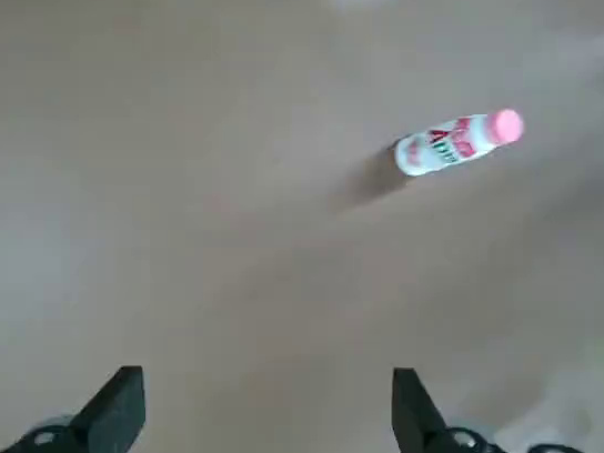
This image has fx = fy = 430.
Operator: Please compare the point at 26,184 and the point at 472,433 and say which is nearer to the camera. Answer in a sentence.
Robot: Of the point at 26,184 and the point at 472,433, nearest the camera position is the point at 472,433.
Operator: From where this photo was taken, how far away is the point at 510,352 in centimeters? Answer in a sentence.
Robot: From where the picture was taken, the point at 510,352 is about 75.5 cm away.
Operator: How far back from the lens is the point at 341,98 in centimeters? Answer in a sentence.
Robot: The camera sees the point at 341,98 at a depth of 66.1 cm.
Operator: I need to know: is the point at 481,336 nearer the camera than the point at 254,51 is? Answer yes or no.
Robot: No.
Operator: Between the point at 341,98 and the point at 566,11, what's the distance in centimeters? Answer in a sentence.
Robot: The straight-line distance between the point at 341,98 and the point at 566,11 is 51.5 cm.
